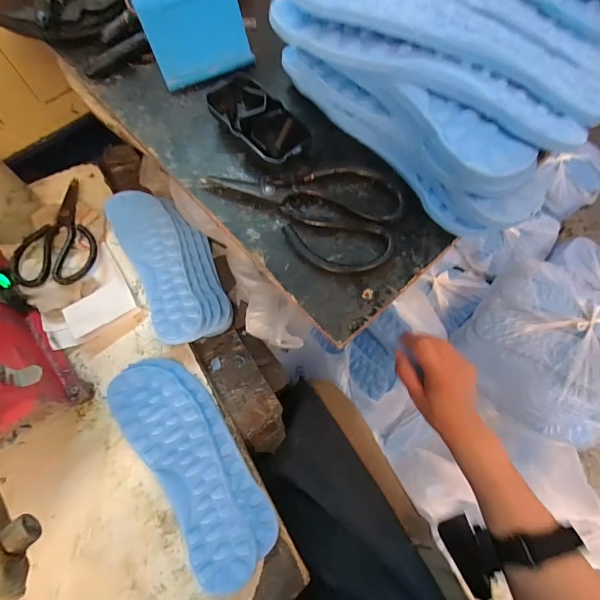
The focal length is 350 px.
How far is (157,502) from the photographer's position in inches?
14.95

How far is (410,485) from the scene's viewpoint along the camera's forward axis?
2.312 ft

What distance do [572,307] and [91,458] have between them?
854mm

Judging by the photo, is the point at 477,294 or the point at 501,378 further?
the point at 477,294

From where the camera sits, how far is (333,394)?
502mm

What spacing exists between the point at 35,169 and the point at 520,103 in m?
0.744

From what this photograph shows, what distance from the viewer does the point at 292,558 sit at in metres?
0.362

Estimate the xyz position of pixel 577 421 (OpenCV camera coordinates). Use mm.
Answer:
(626, 274, 789)

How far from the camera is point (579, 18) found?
0.317 meters

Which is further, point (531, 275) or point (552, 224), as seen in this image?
point (552, 224)

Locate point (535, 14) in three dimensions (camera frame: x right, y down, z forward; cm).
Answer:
(21.4, -25.9, 31.8)

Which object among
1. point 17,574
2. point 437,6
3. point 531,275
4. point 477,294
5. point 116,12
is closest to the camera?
point 17,574

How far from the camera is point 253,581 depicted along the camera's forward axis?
0.353 m

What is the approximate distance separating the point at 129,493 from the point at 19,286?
29.8 centimetres

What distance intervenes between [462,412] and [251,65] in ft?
1.427

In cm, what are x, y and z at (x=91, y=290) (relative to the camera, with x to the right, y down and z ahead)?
(-27.9, -1.2, 47.0)

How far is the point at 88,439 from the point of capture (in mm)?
406

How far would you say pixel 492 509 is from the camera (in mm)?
345

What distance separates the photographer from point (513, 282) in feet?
2.402

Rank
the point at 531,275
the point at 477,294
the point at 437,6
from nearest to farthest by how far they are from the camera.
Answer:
the point at 437,6, the point at 531,275, the point at 477,294

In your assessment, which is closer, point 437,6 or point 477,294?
point 437,6

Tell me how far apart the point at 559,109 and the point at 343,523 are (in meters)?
0.428

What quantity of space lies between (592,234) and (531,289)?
2.536 feet
